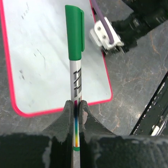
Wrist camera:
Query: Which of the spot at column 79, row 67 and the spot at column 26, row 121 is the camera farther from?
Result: spot at column 26, row 121
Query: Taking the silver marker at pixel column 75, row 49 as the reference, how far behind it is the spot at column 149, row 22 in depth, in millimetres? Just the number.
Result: 190
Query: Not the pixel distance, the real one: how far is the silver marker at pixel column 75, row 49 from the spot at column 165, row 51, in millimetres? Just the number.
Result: 489
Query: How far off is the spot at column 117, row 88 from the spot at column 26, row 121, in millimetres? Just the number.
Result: 295
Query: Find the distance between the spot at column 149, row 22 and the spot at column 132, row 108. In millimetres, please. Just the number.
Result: 259
